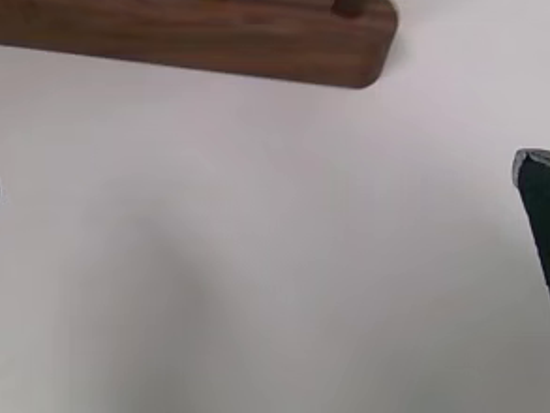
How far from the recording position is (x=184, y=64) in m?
0.202

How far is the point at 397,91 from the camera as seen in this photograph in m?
0.206

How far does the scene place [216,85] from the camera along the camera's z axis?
0.660ft

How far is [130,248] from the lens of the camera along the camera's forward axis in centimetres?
16.6

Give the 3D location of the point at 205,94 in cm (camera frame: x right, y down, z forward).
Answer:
(-1.9, -3.0, 19.9)

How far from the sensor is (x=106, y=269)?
0.531ft

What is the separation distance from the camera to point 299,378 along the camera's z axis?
15.6 centimetres

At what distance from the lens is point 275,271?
0.169 metres

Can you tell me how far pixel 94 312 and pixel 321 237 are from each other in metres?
0.055

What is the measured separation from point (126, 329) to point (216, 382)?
21 mm

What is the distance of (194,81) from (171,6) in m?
0.021

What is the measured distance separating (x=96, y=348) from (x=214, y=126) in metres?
0.068

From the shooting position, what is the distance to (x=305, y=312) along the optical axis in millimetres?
164

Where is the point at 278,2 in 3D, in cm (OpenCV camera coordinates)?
(0.1, -5.5, 19.8)

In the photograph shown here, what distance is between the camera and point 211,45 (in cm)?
19.7

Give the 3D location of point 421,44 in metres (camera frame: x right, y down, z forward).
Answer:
(0.042, -0.048, 0.219)

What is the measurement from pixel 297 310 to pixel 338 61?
7.2 centimetres

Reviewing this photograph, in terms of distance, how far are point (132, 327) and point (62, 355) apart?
15 millimetres
